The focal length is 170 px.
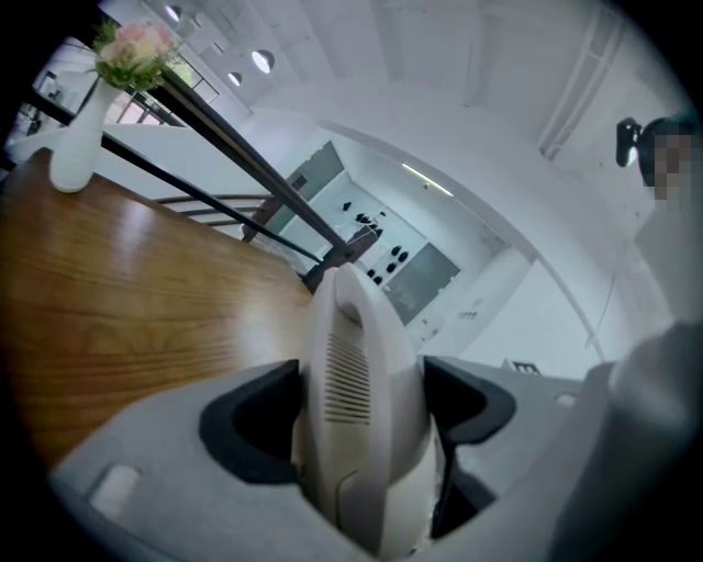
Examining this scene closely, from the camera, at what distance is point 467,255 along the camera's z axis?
339.6 centimetres

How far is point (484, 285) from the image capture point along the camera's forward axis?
2.25 meters

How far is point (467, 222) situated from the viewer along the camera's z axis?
132.32 inches

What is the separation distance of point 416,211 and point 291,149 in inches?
125.48

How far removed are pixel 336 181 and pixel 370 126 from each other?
2.60 metres

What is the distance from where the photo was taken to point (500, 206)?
116.8 cm

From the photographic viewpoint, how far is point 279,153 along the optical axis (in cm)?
268.7

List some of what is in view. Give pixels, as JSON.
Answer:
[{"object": "table", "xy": [132, 307]}, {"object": "vase", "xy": [82, 142]}]

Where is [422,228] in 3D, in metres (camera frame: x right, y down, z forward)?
(1.557, -1.241, 3.769)

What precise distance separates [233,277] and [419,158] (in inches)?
81.15

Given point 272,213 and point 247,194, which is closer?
point 247,194

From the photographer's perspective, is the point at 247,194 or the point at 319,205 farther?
the point at 319,205

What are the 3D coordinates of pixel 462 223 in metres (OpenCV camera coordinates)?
(2.463, -1.333, 3.403)

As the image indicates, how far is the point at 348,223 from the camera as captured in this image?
14.334 feet

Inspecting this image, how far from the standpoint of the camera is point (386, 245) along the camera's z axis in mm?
4019

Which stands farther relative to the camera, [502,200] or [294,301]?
[502,200]

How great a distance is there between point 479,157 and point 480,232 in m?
2.62

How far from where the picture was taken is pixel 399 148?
1669mm
